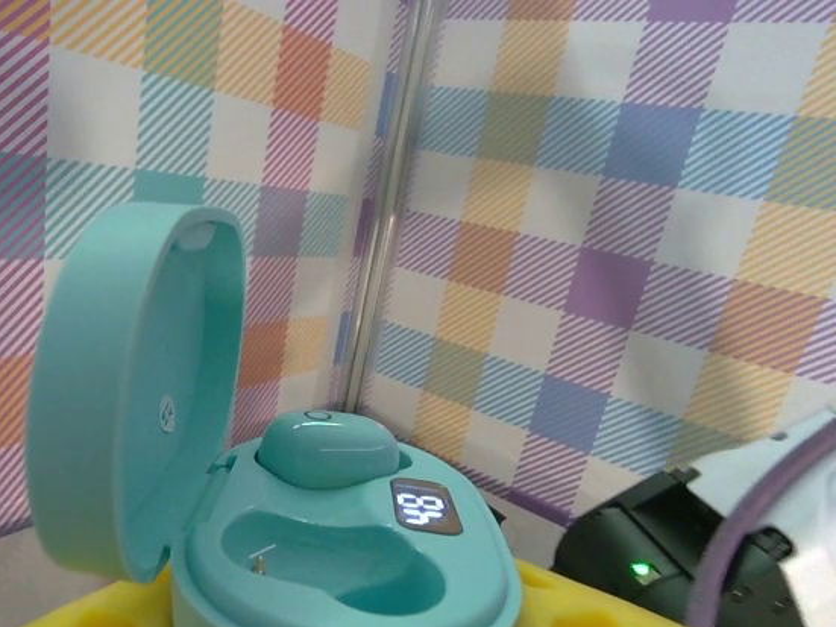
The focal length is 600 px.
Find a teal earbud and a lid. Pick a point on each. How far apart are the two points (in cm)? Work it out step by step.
Teal earbud: at (314, 448), depth ≈ 8.3 cm
Lid: at (149, 380), depth ≈ 7.8 cm
Gap across the image ≈ 2.3 cm
Depth gap = 8.3 - 7.8 = 0.5 cm
Straight-line distance = sqrt(gap across the image^2 + depth gap^2) = sqrt(2.3^2 + 0.5^2) = 2.4 cm
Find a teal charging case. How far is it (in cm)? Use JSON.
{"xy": [348, 588], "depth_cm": 6.8}
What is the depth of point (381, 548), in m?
0.07
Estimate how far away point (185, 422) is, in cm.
9.4
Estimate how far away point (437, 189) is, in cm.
87.8
